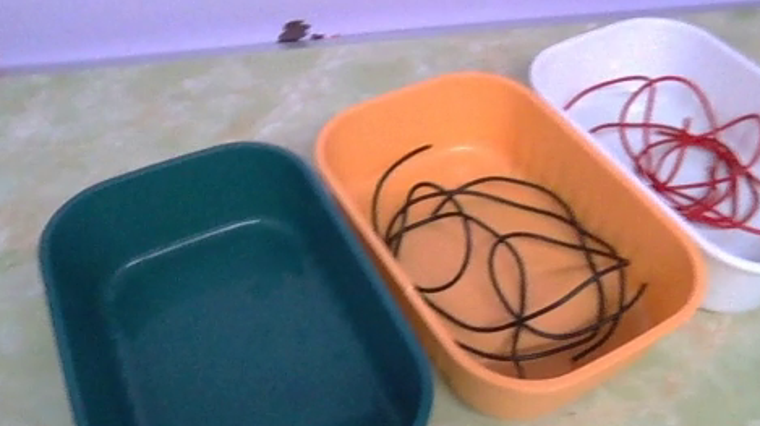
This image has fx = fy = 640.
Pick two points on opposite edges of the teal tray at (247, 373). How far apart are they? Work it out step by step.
Actual span ≈ 16.5 cm
Opposite edges: (69, 401), (393, 300)
Apparent span = √((393 - 69)² + (401 - 300)²) = 339 px
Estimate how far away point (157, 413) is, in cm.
36.6
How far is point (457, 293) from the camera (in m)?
0.421
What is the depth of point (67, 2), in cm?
54.9
